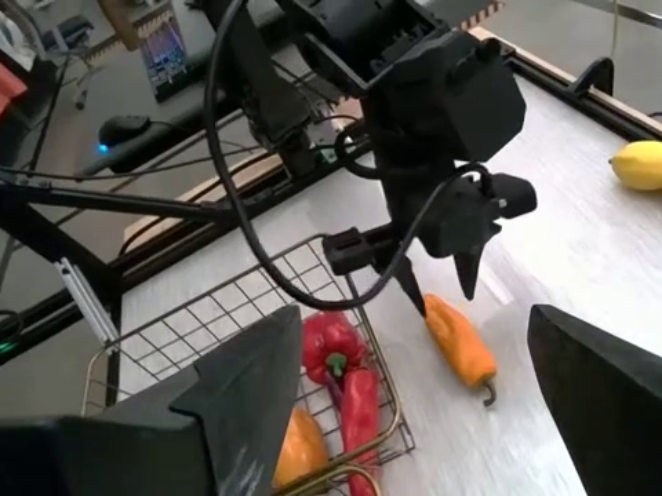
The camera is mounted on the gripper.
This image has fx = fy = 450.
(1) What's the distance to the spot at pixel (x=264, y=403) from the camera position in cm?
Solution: The spot at pixel (x=264, y=403) sits about 8 cm away.
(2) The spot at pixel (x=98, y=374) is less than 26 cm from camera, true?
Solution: no
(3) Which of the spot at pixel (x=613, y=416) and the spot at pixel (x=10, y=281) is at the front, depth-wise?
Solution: The spot at pixel (x=613, y=416) is the nearer one.
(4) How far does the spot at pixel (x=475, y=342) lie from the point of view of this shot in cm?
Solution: Roughly 42 cm.
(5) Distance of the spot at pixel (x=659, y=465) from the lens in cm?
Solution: 6 cm.
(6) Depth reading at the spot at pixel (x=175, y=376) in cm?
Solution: Somewhere near 7 cm.
